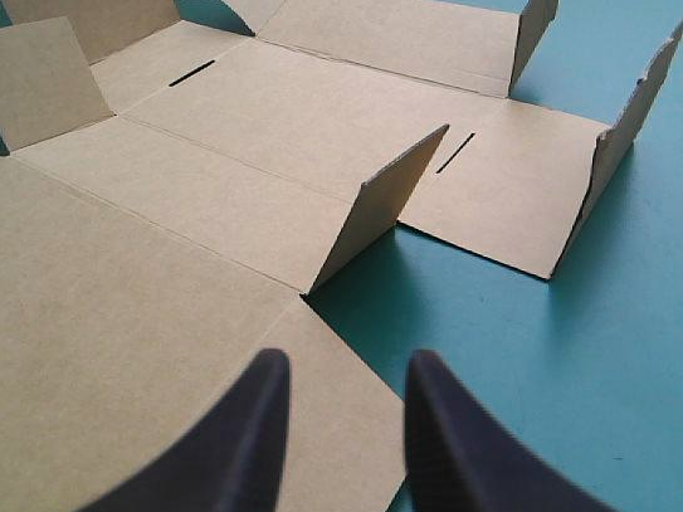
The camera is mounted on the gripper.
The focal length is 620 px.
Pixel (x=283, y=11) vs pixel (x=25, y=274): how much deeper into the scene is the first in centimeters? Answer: 25.9 cm
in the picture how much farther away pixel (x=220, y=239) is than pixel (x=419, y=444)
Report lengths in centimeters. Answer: 29.2 cm
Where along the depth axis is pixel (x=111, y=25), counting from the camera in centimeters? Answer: 59.3 cm
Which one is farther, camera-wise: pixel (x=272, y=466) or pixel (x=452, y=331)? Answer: pixel (x=452, y=331)
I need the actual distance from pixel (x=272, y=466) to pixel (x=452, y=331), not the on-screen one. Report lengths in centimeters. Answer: 24.4 cm
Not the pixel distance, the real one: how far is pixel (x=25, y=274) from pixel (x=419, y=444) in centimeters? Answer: 34.0 cm
